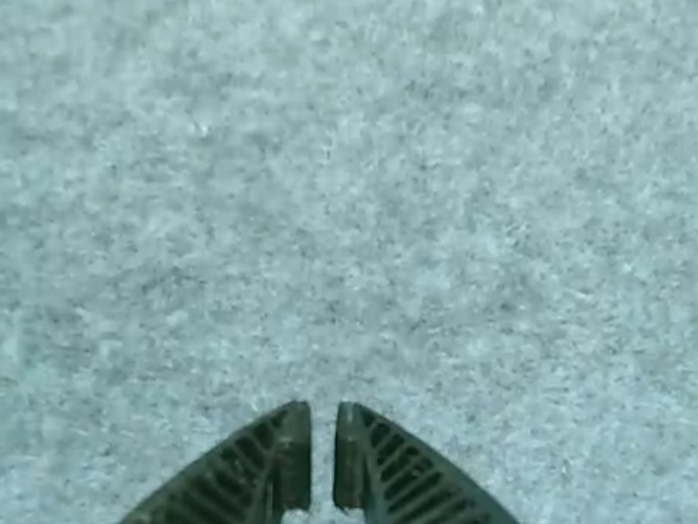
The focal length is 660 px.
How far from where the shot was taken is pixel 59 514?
0.464 feet

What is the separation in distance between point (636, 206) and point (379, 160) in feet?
0.21

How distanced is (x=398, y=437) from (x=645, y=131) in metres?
0.10

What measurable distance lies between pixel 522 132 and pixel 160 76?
8.5 cm

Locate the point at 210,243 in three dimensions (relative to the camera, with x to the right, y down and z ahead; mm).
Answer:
(-31, -4, 151)

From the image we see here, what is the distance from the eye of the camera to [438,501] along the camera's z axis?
9.9 centimetres

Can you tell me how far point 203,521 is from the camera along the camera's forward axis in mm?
93

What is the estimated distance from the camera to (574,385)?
15.9 centimetres

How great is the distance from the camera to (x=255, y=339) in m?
0.15

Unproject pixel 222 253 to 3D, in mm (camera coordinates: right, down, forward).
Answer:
(-28, -2, 151)

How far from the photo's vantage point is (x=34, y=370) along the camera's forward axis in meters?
0.14

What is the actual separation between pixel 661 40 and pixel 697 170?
0.03 m

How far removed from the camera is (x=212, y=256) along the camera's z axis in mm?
150

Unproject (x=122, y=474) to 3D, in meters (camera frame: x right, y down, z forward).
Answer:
(-0.049, 0.046, 0.144)

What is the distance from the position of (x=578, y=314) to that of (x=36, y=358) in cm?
12.4

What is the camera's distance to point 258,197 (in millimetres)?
153

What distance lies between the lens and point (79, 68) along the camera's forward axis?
15.0 cm
